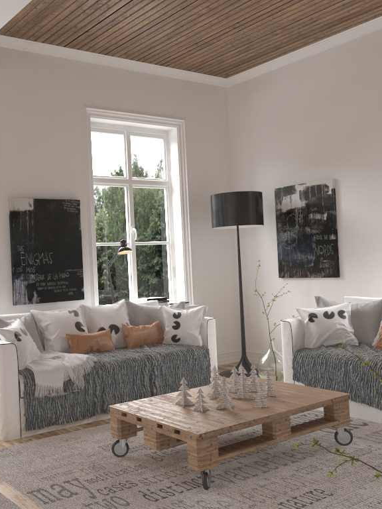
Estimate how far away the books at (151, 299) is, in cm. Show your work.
Opposite edges: (138, 300), (168, 299)
True span ~ 30.0 cm
Apparent span = sqrt((168 - 138)**2 + (300 - 299)**2) = 30 px
Focal length ~ 590 px
Depth = focal length * true span / apparent span = 590 * 30.0 / 30 = 590.0 cm
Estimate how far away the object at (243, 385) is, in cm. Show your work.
Opposite edges: (233, 367), (246, 399)
True span ~ 20.4 cm
Apparent span = sqrt((246 - 233)**2 + (399 - 367)**2) = 35 px
Depth = focal length * true span / apparent span = 590 * 20.4 / 35 = 343.9 cm
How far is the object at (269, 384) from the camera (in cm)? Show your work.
Opposite edges: (267, 370), (275, 396)
True span ~ 16.3 cm
Apparent span = sqrt((275 - 267)**2 + (396 - 370)**2) = 27 px
Depth = focal length * true span / apparent span = 590 * 16.3 / 27 = 356.2 cm
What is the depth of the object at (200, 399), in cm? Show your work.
Opposite edges: (199, 388), (207, 411)
True span ~ 13.2 cm
Apparent span = sqrt((207 - 199)**2 + (411 - 388)**2) = 24 px
Depth = focal length * true span / apparent span = 590 * 13.2 / 24 = 324.5 cm
